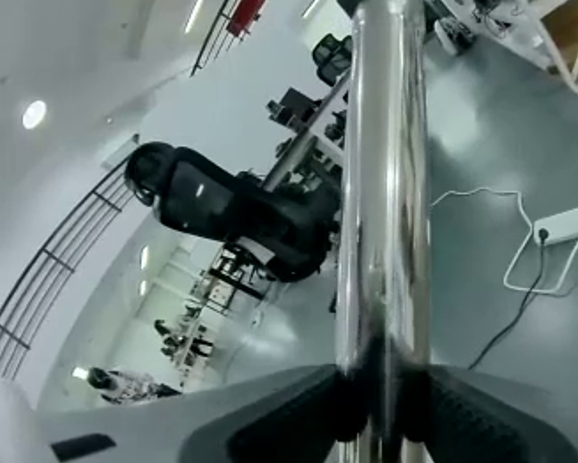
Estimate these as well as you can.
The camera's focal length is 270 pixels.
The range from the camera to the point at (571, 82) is 67.3 centimetres.
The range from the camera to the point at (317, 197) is 118.2 centimetres.
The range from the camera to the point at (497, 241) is 77.2 centimetres.
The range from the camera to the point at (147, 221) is 604.2 centimetres.
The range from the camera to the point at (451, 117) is 161.3 centimetres.
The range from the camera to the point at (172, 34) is 761.6 centimetres.
